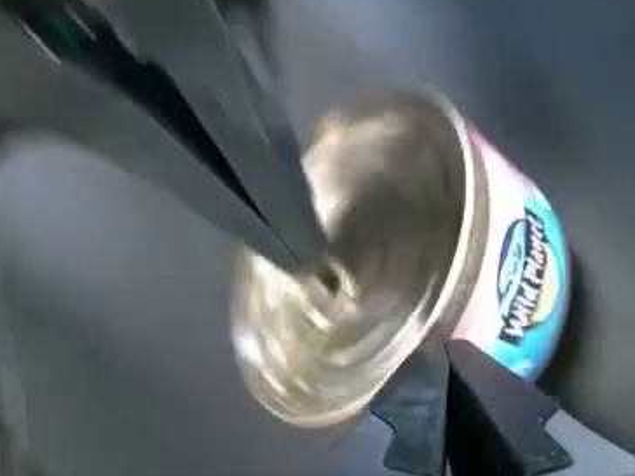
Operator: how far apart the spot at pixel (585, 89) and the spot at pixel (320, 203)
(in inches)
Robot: 3.7 inches
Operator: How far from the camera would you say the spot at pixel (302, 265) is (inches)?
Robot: 6.0 inches
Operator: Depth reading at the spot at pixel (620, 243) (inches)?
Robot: 6.0 inches
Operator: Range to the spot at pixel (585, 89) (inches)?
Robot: 6.8 inches
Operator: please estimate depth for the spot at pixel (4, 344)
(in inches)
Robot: 11.8 inches
